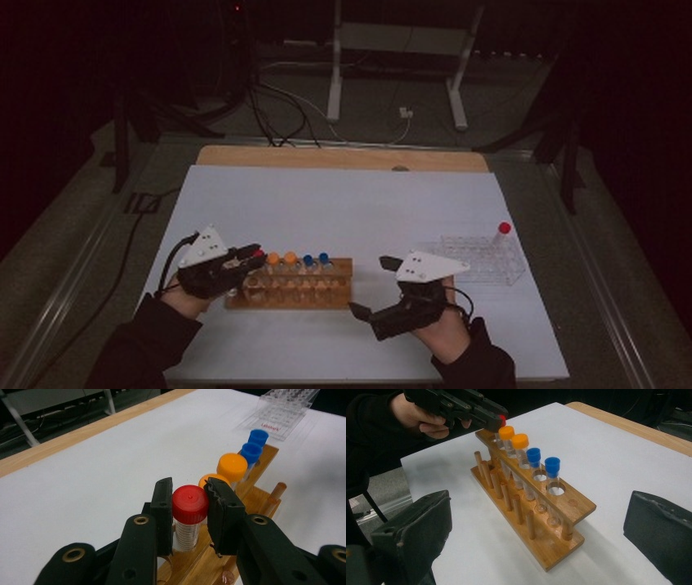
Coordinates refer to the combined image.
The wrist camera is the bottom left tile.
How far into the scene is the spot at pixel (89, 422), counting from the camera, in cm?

About 170.3 centimetres from the camera.

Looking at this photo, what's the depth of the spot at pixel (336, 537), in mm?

Estimated at 224 millimetres.

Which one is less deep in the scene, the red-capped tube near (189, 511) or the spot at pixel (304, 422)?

The red-capped tube near (189, 511) is in front.

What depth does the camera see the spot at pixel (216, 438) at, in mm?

The camera is 384 millimetres from the spot at pixel (216, 438).

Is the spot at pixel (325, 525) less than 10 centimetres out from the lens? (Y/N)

N.

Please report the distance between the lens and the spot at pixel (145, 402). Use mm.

568 millimetres from the camera.

